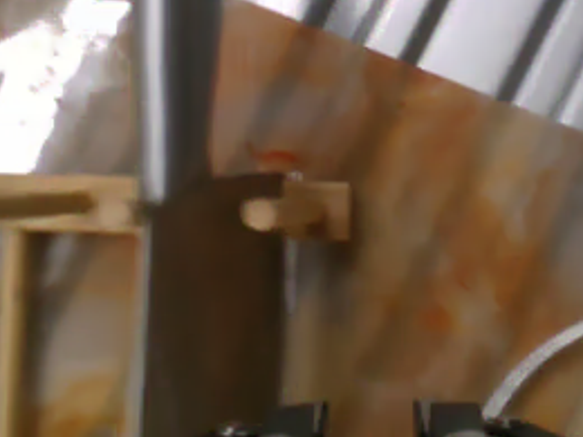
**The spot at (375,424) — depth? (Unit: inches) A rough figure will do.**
Approx. 15 inches

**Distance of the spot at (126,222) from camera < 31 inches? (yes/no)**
Yes

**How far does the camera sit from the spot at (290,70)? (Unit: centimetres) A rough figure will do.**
Approx. 39 centimetres

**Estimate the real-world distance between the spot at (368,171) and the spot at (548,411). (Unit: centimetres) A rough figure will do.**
Approx. 11 centimetres

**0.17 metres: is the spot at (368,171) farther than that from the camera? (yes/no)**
Yes

